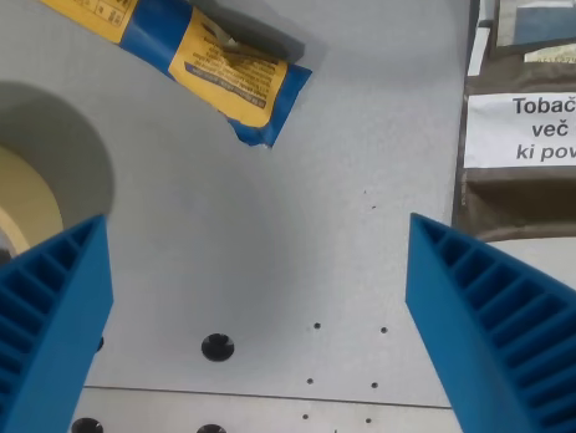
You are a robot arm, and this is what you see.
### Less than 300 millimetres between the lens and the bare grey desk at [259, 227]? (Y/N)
N

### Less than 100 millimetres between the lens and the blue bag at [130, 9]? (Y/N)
N

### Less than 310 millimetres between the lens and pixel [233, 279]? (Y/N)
N

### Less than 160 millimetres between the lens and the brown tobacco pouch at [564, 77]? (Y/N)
N

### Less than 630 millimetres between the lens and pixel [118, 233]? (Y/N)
Y

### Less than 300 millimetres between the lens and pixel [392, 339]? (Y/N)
N

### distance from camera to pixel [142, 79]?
~343 millimetres

